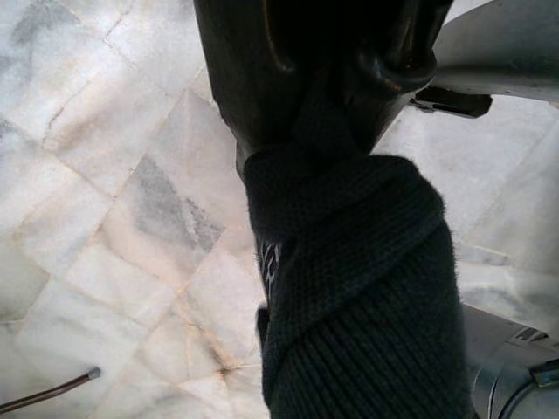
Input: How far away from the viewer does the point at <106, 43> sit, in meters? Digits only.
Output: 0.678
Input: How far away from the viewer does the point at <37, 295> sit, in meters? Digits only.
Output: 0.846
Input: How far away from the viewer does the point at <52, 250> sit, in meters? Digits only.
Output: 0.809
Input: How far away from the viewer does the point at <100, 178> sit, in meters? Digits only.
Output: 0.756
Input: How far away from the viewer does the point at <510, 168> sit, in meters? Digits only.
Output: 0.714
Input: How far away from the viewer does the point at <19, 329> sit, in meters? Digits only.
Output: 0.874
